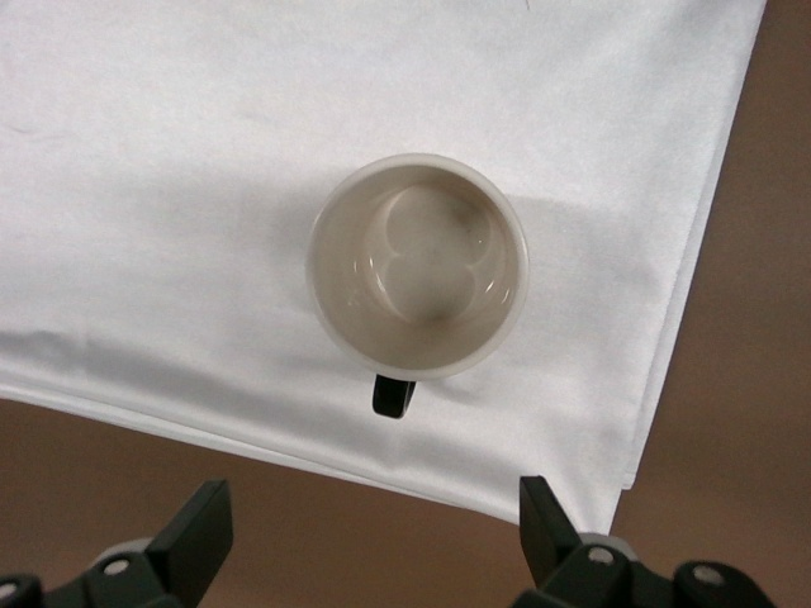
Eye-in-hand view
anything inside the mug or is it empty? It looks empty.
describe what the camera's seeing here A top-down view of a mug with a pale interior and a black handle on a white cloth over a brown surface, with two black gripper fingers at the bottom edge.
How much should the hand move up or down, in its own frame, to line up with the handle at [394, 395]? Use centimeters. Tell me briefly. Target offset 0.5 cm up.
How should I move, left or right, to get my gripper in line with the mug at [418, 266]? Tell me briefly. I'd say right.
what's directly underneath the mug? The mug is sitting on a white cloth.
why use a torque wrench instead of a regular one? It lets you tighten a fastener to a set torque so you don't over- or under-tighten it.
